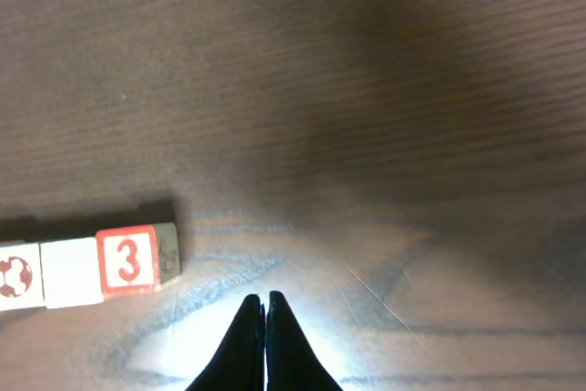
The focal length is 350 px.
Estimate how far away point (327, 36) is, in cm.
18.8
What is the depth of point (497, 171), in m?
0.175
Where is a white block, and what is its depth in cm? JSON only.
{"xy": [69, 255], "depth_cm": 16.6}
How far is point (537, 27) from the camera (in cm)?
17.7
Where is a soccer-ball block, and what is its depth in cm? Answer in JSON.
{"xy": [12, 273], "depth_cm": 16.9}
